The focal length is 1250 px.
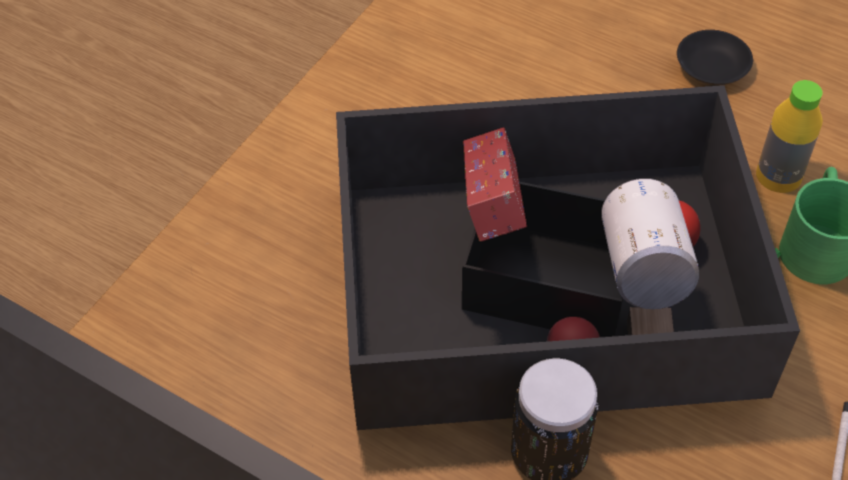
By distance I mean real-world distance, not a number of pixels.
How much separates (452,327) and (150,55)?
5.798ft

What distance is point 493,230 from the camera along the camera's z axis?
112.4cm

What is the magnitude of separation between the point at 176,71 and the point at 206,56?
0.077 meters

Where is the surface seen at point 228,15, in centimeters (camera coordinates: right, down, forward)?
(-45.2, -51.9, 289.6)

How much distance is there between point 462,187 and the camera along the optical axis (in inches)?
53.64

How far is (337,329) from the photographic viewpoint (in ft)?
4.128

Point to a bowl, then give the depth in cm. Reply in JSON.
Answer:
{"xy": [714, 57], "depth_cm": 147.5}

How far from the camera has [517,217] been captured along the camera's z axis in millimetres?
1119

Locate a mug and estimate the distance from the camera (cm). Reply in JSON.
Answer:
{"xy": [811, 245], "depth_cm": 124.4}

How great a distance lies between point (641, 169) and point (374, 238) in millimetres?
305

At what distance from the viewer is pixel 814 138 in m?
1.293

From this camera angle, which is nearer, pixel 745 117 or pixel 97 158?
pixel 745 117

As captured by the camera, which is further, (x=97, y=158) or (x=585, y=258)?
(x=97, y=158)

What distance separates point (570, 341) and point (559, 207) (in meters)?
0.214

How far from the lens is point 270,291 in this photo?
4.222ft

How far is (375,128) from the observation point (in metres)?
1.285

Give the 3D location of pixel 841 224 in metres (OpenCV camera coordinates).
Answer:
(0.435, -0.016, 1.306)

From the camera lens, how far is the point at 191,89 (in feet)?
9.044

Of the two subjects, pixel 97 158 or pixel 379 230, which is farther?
pixel 97 158
